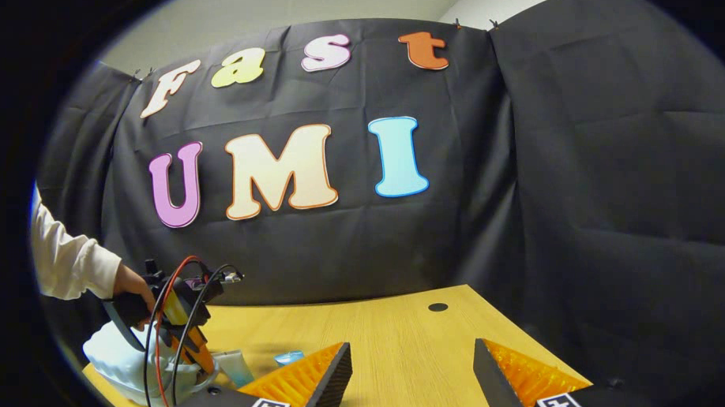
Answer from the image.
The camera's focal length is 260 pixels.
distance camera to the point at (227,295): 0.774 metres.
direct distance the point at (362,337)–the point at (538,228): 0.681 metres.
estimated depth of the point at (362,337): 0.530 metres.
the point at (273,164) camera depth: 0.800 metres.
